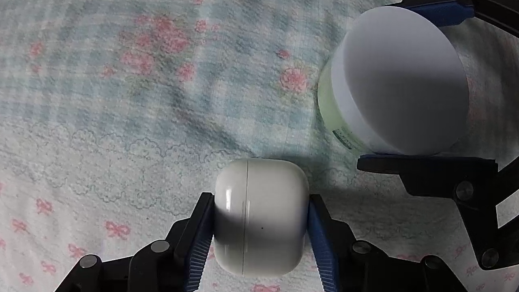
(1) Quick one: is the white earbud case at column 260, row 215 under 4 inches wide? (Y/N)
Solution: Y
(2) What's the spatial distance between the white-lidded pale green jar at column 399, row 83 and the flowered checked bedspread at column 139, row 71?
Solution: about 5.0 inches
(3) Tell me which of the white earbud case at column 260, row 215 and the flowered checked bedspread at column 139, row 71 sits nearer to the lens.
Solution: the white earbud case
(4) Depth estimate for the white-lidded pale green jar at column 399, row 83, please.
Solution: about 3.4 inches
